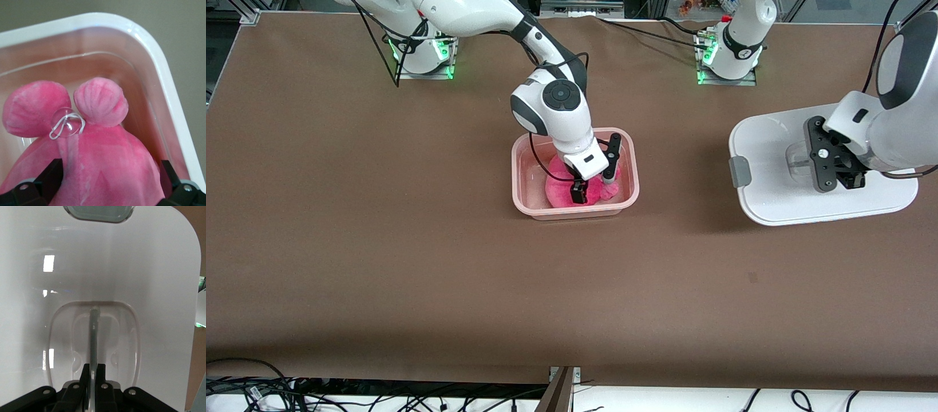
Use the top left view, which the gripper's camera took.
the toy located at (110, 176) vertical offset from gripper line, end-effector frame: down by 0.2 cm
fingertip-to-toy located at (110, 176) lateral offset: left by 0.1 cm
